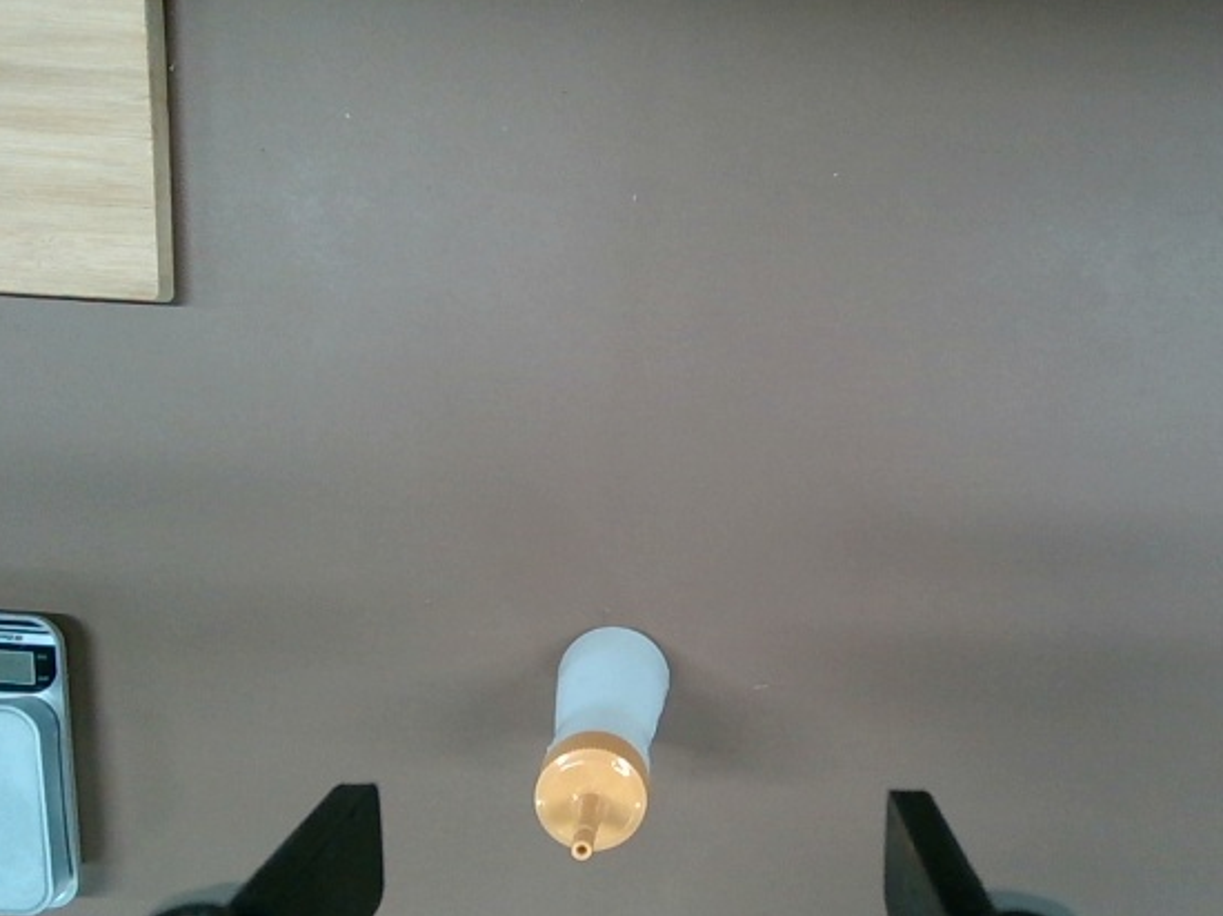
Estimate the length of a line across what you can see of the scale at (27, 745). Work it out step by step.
True size ≈ 19.8 cm
Edge pixels: (30, 616), (30, 914)
Size in pixels = 914 - 616 = 298 px
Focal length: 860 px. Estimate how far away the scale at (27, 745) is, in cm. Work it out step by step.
Distance = focal length · true size / size in pixels = 860 · 19.8 / 298 = 57.1 cm
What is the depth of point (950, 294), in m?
0.512
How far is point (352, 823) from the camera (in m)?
0.137
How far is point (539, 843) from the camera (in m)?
0.579
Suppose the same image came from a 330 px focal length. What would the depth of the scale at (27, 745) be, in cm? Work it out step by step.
Distance = focal length · true size / size in pixels = 330 · 19.8 / 298 = 21.9 cm
